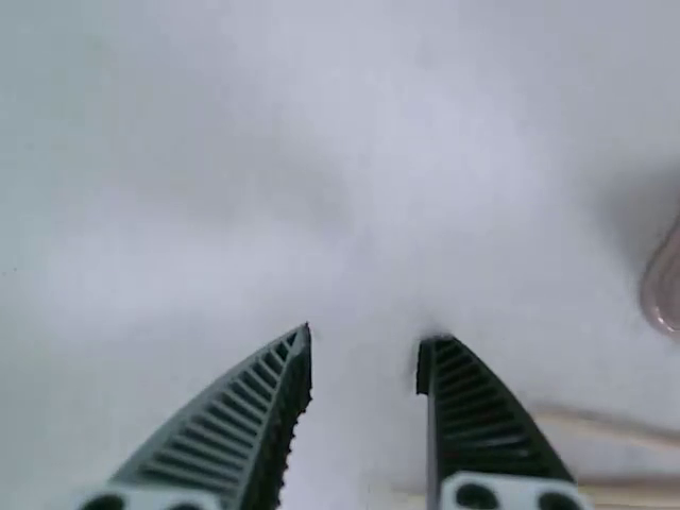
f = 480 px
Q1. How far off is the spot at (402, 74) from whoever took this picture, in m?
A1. About 0.138 meters

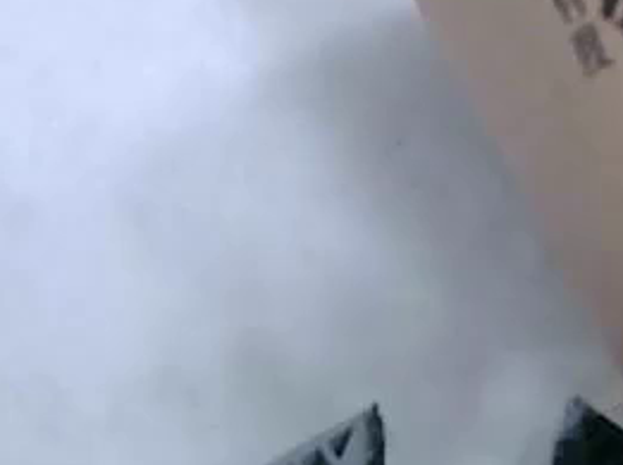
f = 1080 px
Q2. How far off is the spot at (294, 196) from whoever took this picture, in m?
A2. About 0.142 meters

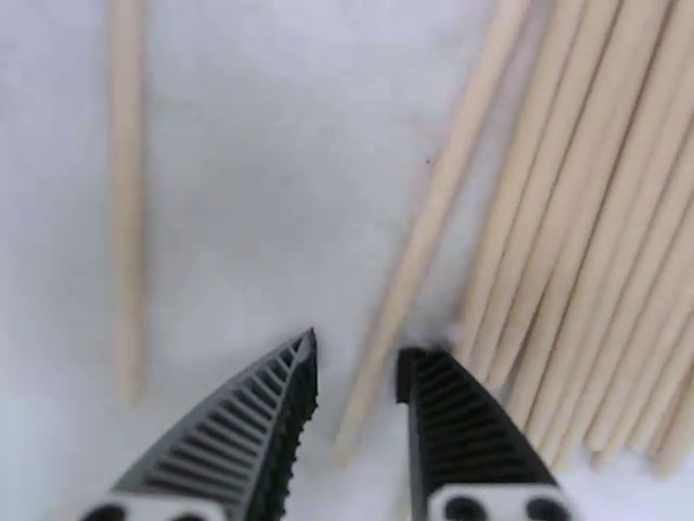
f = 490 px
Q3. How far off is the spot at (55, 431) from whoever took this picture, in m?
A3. About 0.140 meters

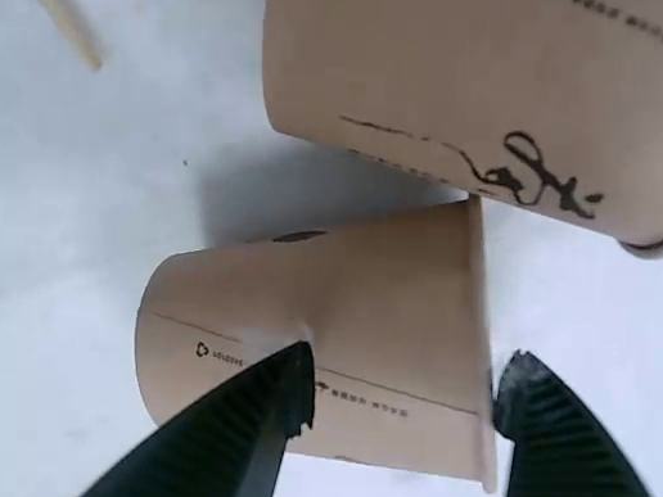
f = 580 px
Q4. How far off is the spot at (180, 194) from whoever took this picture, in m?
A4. About 0.180 meters

